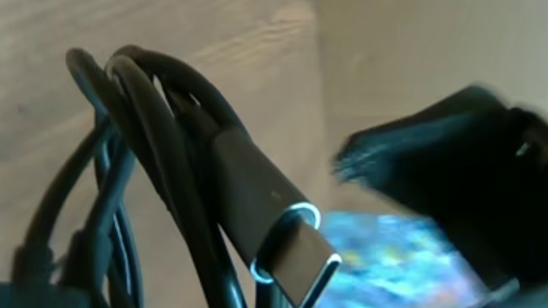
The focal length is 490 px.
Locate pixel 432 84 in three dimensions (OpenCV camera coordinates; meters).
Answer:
(0.285, -0.125, 0.883)

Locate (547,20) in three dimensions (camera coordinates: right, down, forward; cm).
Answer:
(43.8, -21.4, 78.4)

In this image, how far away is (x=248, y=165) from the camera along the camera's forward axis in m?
0.088

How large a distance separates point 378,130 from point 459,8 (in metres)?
0.731

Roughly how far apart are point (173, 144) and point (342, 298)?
113.2cm

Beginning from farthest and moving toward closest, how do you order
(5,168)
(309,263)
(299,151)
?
(299,151)
(5,168)
(309,263)

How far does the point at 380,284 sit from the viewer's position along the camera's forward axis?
1.107 m

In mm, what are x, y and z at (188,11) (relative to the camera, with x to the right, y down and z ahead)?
(-78, -131, 443)

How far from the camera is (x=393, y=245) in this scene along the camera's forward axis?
42.03 inches

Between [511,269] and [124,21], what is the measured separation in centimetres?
29.6

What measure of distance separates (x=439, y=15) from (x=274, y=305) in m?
0.846

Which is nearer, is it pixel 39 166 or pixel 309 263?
pixel 309 263

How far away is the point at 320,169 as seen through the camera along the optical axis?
3.069ft

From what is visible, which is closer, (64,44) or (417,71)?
(64,44)

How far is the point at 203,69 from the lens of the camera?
474 mm

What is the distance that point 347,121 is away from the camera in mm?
963

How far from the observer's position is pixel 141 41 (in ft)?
1.229

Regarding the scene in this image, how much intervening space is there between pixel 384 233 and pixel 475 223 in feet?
2.859

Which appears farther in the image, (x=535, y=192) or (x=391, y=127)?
(x=535, y=192)

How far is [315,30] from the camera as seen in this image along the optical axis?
35.02 inches

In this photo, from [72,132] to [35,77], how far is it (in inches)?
1.74

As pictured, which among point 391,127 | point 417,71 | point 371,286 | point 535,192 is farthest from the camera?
point 371,286

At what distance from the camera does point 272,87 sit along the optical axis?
669 mm
